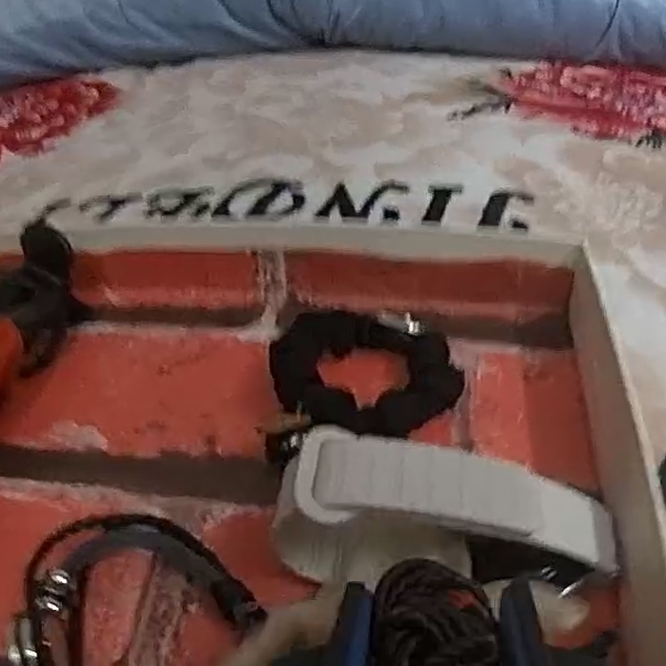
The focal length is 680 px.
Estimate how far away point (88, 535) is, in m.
0.174
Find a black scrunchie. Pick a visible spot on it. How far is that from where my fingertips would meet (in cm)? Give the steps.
Where the fingertips would meet: pixel (439, 610), depth ≈ 12.9 cm
Black scrunchie: pixel (318, 333), depth ≈ 22.2 cm
Forward = object depth − fingertip depth = 22.2 − 12.9 = 9.3 cm
Right of the fingertips ≈ -3.9 cm
Down from the fingertips ≈ -6.6 cm
Distance = √(forward² + right² + down²) = √(9.3² + (-3.9)² + (-6.6)²) = 12.1 cm
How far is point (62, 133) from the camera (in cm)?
44.9
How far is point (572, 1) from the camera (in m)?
0.535
